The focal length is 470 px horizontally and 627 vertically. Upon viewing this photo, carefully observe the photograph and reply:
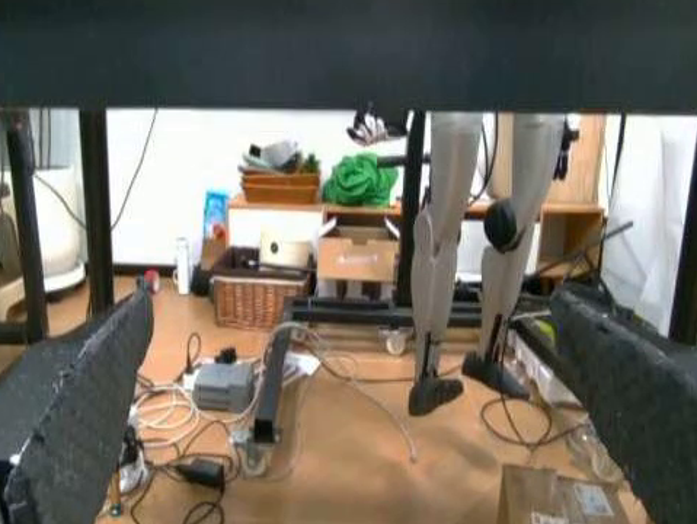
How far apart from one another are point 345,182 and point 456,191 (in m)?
1.226

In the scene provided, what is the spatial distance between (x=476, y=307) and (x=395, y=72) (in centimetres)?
188.3

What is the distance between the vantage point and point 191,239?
256.8 centimetres

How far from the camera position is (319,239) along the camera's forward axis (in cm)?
205.5

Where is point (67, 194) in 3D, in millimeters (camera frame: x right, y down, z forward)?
(-1393, -256, 2219)

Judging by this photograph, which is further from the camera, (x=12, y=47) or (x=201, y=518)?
(x=201, y=518)

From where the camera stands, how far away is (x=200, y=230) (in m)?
2.564

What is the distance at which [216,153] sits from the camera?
8.236ft

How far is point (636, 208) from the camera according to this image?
6.816 feet

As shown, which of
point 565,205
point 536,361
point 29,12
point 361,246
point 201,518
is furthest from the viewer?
point 565,205

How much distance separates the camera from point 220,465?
1.207 metres

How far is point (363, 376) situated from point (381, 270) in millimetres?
407

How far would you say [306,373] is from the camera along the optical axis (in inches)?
68.04

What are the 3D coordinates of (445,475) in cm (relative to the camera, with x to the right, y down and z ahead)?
(26.7, 43.8, 129.5)

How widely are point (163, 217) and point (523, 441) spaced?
199.5cm

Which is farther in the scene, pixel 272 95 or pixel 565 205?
pixel 565 205

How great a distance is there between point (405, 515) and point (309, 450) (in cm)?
32.3

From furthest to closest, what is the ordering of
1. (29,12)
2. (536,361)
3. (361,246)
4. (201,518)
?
(361,246) > (536,361) > (201,518) > (29,12)

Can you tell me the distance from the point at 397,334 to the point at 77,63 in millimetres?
1752

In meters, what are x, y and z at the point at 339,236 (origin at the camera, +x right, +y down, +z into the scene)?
(-0.042, -0.088, 2.178)

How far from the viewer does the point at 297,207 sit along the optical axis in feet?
7.407

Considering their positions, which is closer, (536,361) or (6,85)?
(6,85)

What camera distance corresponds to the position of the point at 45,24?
0.176 meters
